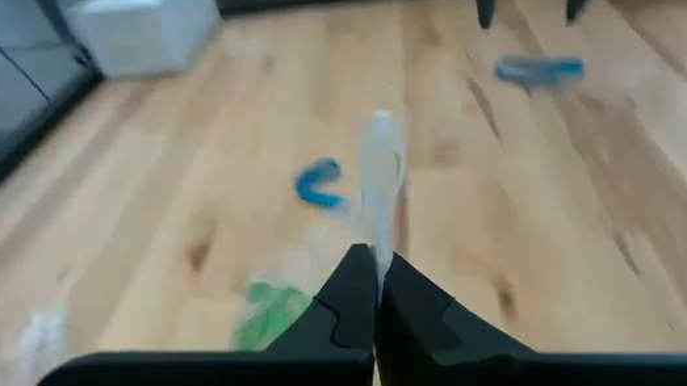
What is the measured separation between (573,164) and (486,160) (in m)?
0.057

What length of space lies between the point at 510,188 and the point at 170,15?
0.413m

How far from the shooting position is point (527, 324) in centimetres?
21.7

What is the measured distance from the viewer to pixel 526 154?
0.311 metres

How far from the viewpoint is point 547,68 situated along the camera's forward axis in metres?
0.387

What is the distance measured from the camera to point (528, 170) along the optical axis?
0.982ft

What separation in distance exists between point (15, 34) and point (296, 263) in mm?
4110

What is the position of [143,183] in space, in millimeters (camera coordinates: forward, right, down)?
(351, -167, -8)

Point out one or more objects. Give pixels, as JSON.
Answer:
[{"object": "green bands", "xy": [269, 314]}]

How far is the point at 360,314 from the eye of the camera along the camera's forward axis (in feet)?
0.227

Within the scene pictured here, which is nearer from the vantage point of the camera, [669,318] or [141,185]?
[669,318]

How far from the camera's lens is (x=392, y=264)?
0.307 ft

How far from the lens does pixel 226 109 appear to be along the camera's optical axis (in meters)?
0.420

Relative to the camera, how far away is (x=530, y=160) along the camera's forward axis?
30.6 cm

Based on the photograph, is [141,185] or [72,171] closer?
[141,185]

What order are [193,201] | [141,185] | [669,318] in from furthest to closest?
[141,185] > [193,201] > [669,318]

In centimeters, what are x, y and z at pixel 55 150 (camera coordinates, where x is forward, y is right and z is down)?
(41.3, -28.6, -4.2)
